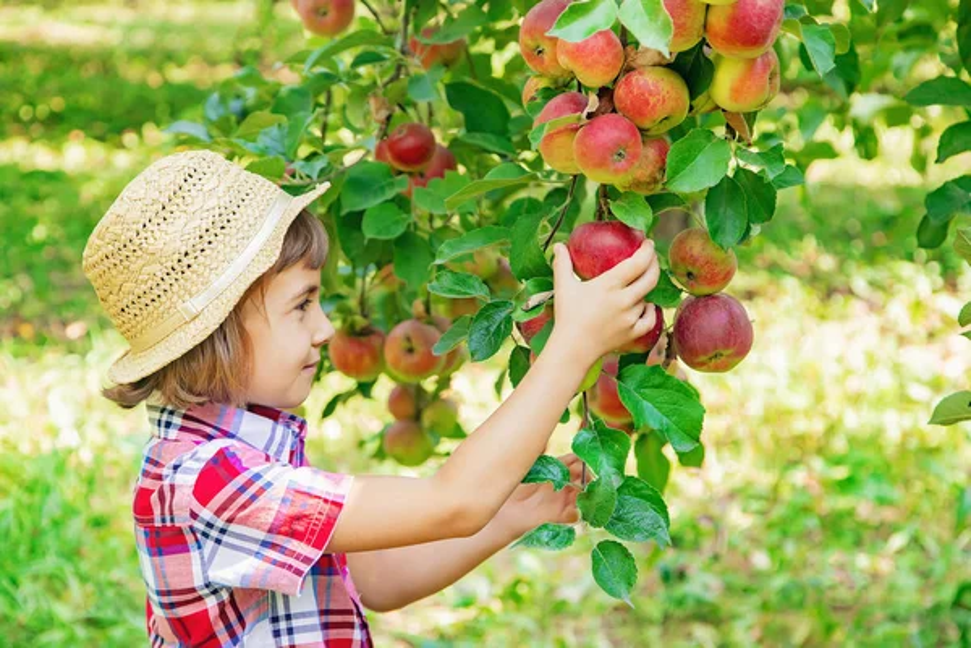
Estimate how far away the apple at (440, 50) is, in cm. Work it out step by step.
Opposite edges: (408, 47), (466, 47)
Real span ≈ 6.7 cm
Span in the image = 466 - 408 = 58 px
Focal length ≈ 2400 px
Distance from the camera = focal length · real span / span in the image = 2400 · 6.7 / 58 = 277.2 cm
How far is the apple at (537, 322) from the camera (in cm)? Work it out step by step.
Opposite edges: (520, 334), (552, 311)
Real span ≈ 3.7 cm
Span in the image = √((552 - 520)² + (334 - 311)²) = 39 px
Distance from the camera = focal length · real span / span in the image = 2400 · 3.7 / 39 = 227.7 cm
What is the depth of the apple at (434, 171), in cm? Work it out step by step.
Opposite edges: (447, 148), (407, 194)
Real span ≈ 6.9 cm
Span in the image = √((447 - 407)² + (194 - 148)²) = 61 px
Distance from the camera = focal length · real span / span in the image = 2400 · 6.9 / 61 = 271.5 cm
